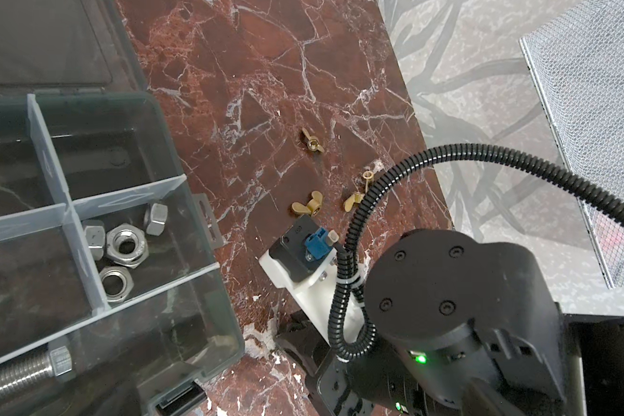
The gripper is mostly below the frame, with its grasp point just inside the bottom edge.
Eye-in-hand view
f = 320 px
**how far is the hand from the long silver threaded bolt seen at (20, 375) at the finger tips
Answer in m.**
0.188 m.

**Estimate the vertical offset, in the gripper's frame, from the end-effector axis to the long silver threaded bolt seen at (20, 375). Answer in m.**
0.070 m down.

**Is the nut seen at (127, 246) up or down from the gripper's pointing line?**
Down.

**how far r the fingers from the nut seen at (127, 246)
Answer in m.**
0.193 m.

